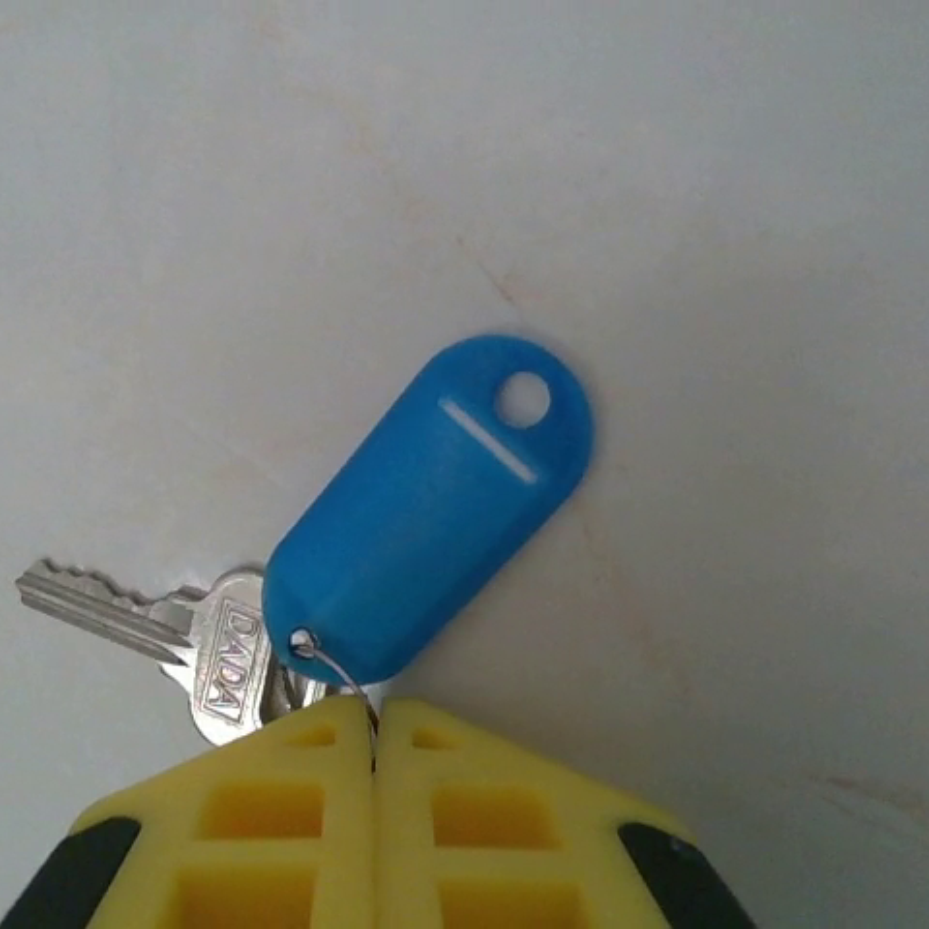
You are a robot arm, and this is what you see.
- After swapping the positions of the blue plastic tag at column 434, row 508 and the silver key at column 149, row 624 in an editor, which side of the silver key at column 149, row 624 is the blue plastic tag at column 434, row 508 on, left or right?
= left
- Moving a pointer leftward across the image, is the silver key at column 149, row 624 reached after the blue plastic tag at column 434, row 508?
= yes
